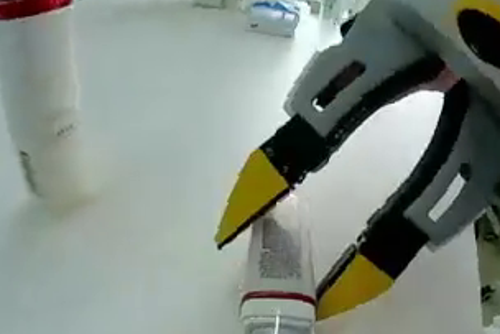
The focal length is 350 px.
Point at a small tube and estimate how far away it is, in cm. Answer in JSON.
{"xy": [277, 311], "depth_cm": 11.4}
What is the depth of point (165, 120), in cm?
29.0
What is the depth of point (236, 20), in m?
0.723
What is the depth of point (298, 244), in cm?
14.7
